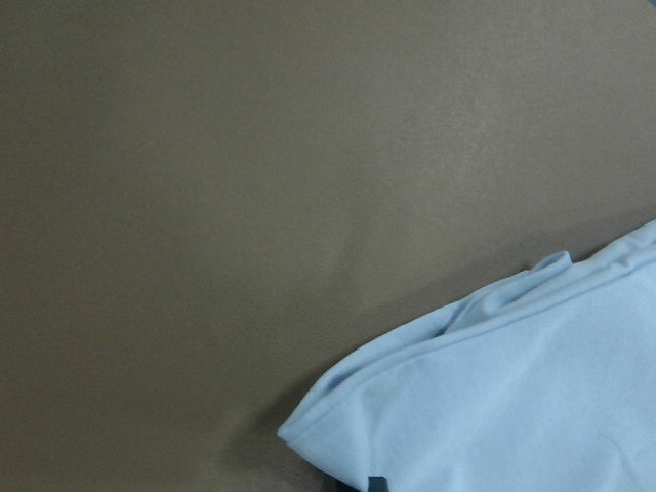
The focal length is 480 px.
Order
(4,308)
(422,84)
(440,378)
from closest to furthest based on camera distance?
(4,308) < (440,378) < (422,84)

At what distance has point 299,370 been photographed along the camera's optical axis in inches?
6.39

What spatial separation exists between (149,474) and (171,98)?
119 millimetres

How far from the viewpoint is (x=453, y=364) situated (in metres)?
0.17

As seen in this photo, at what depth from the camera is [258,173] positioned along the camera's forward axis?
0.16 m

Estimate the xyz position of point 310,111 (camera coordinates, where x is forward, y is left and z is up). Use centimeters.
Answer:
(17.0, 0.7, 4.9)

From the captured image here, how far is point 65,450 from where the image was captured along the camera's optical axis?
14.0 centimetres

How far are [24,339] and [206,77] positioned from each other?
0.10 meters

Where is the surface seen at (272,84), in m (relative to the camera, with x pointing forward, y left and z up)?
(0.166, 0.020, 0.057)

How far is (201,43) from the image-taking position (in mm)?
160

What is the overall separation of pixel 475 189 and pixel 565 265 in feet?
0.15

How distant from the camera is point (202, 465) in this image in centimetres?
15.1

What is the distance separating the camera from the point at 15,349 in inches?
5.42

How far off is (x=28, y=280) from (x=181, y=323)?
0.150 feet

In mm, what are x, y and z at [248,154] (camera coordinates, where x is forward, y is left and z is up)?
(162, 27, 32)

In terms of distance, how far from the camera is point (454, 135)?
0.19 m

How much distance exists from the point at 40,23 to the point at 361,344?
14.6cm

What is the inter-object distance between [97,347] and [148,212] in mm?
44

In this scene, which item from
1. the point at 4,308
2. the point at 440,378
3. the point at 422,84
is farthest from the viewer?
the point at 422,84

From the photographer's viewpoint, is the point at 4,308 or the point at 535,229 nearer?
the point at 4,308

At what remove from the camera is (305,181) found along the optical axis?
0.17 metres

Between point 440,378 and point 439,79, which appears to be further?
point 439,79
